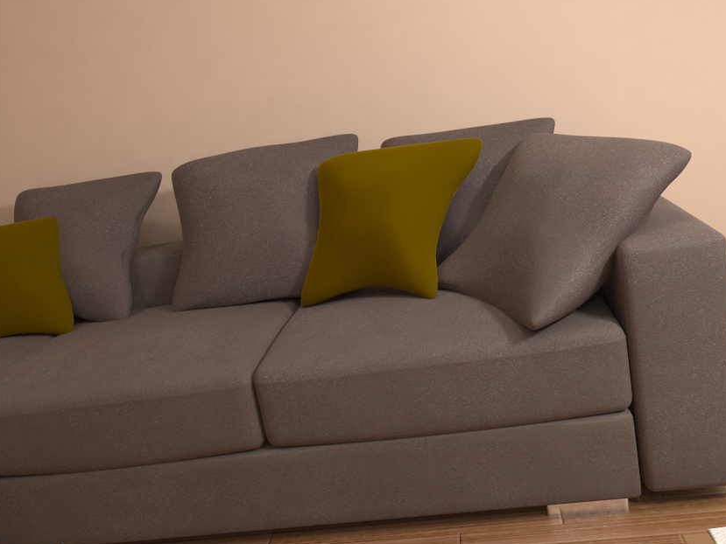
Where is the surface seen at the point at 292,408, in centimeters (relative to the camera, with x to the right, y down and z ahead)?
(-20, 38, 219)

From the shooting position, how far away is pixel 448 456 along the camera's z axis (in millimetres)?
2175

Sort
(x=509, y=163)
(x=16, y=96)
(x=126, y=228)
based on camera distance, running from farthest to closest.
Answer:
(x=16, y=96), (x=126, y=228), (x=509, y=163)

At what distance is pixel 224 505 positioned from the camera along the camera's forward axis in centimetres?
230

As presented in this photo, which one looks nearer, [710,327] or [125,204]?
[710,327]

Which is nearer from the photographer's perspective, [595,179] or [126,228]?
[595,179]

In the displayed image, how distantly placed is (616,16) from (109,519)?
268cm

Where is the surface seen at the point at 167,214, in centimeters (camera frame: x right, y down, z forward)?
(-92, -27, 362)

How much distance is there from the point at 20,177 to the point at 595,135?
104 inches

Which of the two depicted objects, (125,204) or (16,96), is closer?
(125,204)

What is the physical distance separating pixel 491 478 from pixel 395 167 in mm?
1043

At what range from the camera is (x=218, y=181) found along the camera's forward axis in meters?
2.93

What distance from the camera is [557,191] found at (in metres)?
2.17

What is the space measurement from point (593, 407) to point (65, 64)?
2.75 metres

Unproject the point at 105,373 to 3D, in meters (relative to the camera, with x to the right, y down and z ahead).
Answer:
(-0.78, 0.31, 2.35)

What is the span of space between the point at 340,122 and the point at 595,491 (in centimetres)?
193

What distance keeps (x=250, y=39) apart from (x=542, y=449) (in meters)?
2.17

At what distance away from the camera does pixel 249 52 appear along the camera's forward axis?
3384mm

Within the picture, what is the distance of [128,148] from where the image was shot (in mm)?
3556

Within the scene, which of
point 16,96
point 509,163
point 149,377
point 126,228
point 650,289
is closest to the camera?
point 650,289

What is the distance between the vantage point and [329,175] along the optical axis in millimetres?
2730

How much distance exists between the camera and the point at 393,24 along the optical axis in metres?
3.29

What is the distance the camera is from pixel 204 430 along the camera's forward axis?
2.23 m
